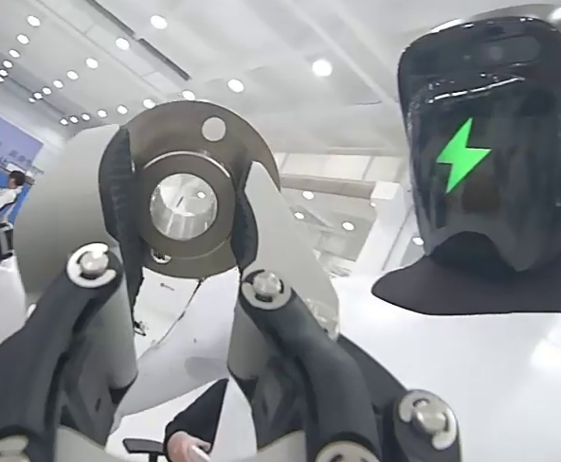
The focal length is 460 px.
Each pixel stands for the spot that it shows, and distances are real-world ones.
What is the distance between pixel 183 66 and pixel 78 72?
81.44 inches

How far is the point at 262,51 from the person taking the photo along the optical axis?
6.694m

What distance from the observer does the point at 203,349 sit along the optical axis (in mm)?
570

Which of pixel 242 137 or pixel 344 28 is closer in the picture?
pixel 242 137

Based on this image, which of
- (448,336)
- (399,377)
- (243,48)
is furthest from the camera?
(243,48)

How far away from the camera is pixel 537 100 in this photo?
1.260ft

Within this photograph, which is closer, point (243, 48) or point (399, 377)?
point (399, 377)

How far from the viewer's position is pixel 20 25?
6933 mm

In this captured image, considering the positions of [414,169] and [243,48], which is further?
[243,48]

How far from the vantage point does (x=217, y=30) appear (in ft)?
21.713

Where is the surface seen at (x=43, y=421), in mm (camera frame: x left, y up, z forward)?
(34, -28, 63)

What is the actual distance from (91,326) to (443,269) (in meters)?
0.416

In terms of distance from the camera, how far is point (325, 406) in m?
0.075

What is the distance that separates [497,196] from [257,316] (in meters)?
0.373

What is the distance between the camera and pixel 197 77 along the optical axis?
780.1 centimetres

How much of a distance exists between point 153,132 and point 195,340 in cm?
48.0

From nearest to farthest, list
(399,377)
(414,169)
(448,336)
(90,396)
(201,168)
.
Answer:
(90,396), (201,168), (399,377), (448,336), (414,169)

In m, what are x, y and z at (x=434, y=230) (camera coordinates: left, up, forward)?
(-0.139, 0.002, 0.457)

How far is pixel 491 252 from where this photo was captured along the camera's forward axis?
42.5 centimetres

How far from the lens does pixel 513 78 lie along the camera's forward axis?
38.7 cm

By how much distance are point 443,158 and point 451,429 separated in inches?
14.94

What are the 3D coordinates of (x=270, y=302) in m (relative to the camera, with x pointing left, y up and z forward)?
(0.002, -0.014, 0.090)

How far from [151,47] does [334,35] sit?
11.455ft
